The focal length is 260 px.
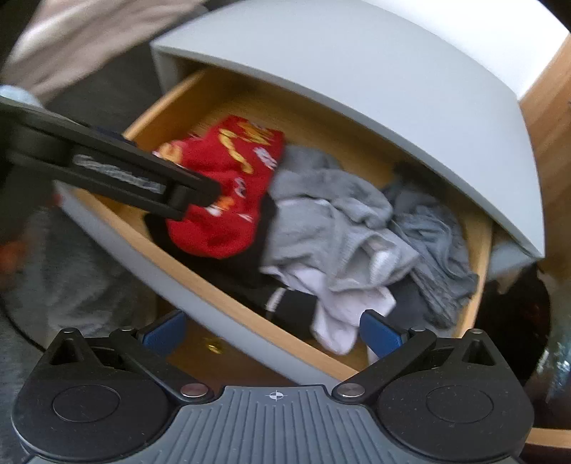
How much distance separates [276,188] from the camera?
26.6 cm

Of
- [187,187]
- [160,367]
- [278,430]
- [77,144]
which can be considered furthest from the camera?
[187,187]

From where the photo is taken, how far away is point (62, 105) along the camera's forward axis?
234mm

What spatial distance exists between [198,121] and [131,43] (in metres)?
0.157

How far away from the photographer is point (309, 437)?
0.044 metres

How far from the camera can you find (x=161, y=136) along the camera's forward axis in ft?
0.915

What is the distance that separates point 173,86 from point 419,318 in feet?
1.178

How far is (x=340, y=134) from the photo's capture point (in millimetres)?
309

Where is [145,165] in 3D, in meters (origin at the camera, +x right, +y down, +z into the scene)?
(-0.055, -0.039, 0.106)

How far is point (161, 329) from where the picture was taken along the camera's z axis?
0.329 feet

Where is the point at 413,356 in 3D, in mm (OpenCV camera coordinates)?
(44, 31, 70)

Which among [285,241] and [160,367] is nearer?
[160,367]

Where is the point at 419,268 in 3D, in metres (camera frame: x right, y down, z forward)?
(0.116, 0.011, 0.185)

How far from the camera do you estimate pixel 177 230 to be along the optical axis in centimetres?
20.9

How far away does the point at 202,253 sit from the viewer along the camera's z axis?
0.681ft

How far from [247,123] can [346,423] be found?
1.029ft

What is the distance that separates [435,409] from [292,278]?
18.2 cm

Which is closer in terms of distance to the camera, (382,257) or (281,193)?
(382,257)

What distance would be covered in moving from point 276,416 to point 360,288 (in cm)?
15.3

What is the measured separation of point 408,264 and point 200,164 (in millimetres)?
206

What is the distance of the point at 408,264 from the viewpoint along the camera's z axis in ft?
0.603

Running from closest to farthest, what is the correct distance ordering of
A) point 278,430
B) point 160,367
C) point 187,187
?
point 278,430 → point 160,367 → point 187,187

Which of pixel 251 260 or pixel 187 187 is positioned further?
pixel 251 260
